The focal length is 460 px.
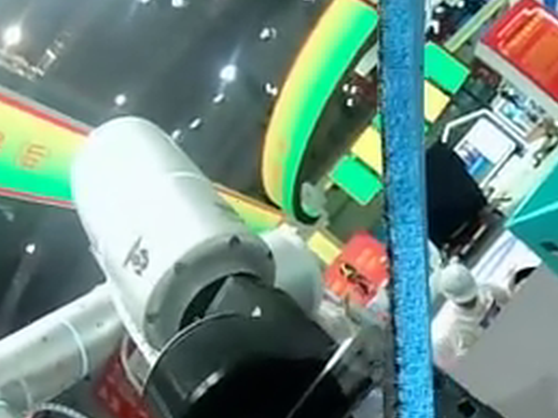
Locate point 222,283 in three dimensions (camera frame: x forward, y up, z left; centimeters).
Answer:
(25.8, -4.1, 3.3)

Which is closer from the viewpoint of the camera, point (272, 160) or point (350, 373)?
point (350, 373)

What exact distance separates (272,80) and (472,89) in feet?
12.354

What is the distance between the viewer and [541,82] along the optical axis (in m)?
6.760

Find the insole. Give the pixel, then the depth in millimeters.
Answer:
(412, 199), 74 millimeters

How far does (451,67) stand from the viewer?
7.972 metres

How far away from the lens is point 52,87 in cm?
580.7

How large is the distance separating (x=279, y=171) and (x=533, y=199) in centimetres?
798.0

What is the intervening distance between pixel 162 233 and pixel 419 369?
8.21 inches

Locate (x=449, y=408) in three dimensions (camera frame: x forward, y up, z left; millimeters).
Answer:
(176, -88, -72)

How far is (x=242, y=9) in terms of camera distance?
699.0 centimetres

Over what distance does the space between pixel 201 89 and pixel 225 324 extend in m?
7.780

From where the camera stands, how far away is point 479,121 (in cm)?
763.6

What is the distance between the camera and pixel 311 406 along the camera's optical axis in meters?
0.204

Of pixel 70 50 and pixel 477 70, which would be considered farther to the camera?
pixel 477 70

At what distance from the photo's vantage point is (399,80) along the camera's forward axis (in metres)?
0.076

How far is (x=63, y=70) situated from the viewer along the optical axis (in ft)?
18.881

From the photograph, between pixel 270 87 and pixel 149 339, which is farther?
pixel 270 87
